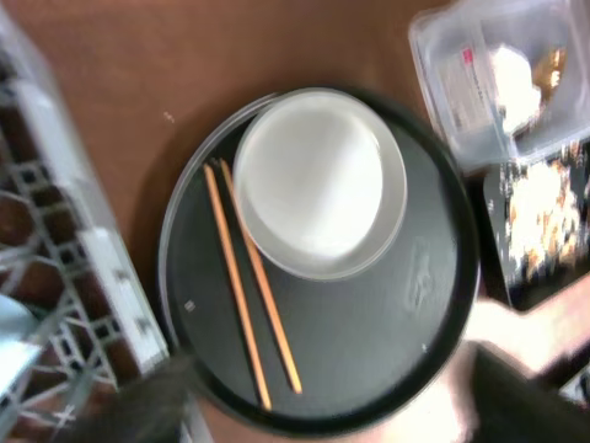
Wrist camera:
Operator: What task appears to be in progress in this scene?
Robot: The gripper appears to be handling or arranging tableware on a round black tray.
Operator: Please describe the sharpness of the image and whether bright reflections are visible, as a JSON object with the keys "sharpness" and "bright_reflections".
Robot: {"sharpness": "blurry", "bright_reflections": true}
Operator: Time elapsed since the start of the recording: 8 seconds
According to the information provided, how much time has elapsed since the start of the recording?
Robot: 8 seconds
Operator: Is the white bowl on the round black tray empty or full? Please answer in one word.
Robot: Empty
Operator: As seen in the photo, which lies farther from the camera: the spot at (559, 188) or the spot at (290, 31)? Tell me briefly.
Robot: Farther: the spot at (559, 188)
